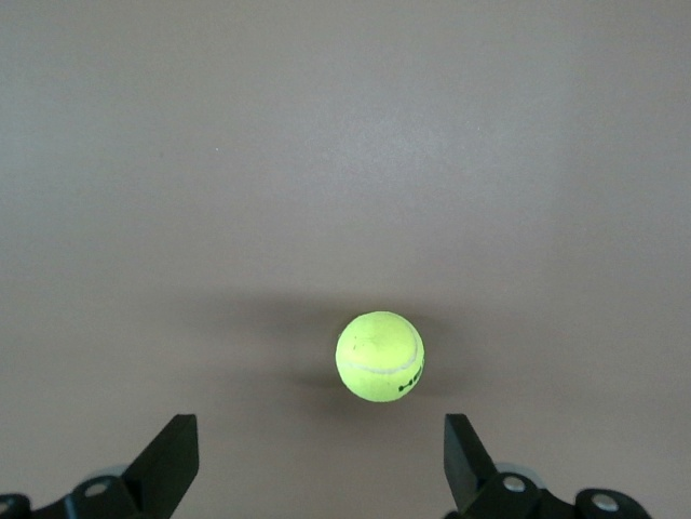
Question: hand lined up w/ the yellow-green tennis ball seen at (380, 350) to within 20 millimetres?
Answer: no

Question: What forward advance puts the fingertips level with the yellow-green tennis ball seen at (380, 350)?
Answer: Roughly 4.8 inches ahead of the tips.

